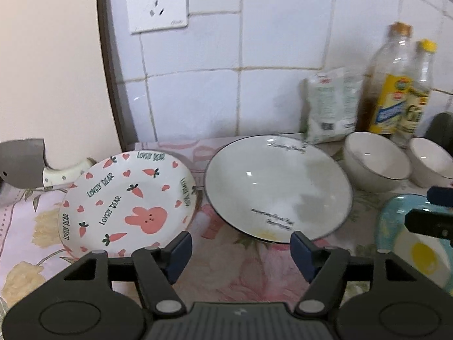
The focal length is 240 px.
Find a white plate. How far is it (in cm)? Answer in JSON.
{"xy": [272, 187], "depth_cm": 35.6}
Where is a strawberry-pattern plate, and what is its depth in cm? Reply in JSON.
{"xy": [133, 200], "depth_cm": 32.6}
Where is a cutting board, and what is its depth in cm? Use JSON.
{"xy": [55, 109], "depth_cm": 29.4}
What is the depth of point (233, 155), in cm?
35.8
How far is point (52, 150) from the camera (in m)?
0.330
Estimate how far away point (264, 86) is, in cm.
39.9
